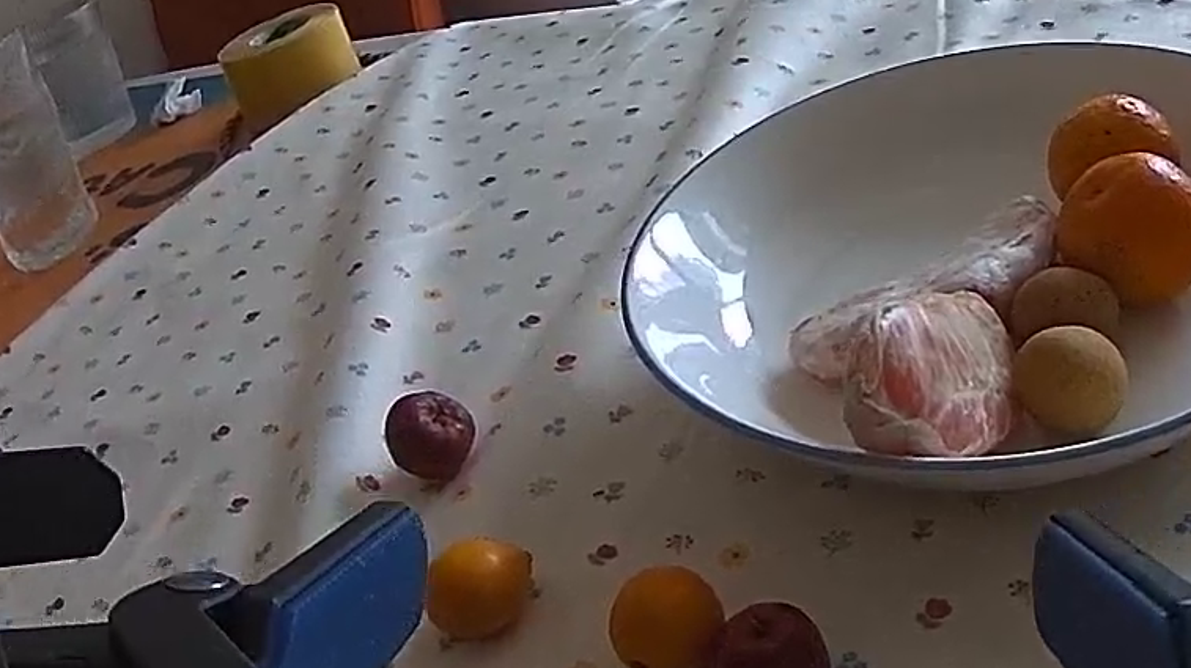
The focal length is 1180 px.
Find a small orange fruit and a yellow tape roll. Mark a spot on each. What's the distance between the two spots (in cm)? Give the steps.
Small orange fruit: at (1133, 219), depth ≈ 29.8 cm
Yellow tape roll: at (285, 63), depth ≈ 65.0 cm
Offset across the image ≈ 37.9 cm
Depth offset = 65.0 − 29.8 = 35.2 cm
Distance = √(offset across the image² + depth offset²) = √(37.9² + 35.2²) = 51.7 cm
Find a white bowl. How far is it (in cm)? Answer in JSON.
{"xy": [870, 176], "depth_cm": 38.9}
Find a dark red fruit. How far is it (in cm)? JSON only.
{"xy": [774, 667], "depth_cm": 23.3}
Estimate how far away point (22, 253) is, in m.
0.58
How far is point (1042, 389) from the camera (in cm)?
27.0
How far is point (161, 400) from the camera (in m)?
0.41
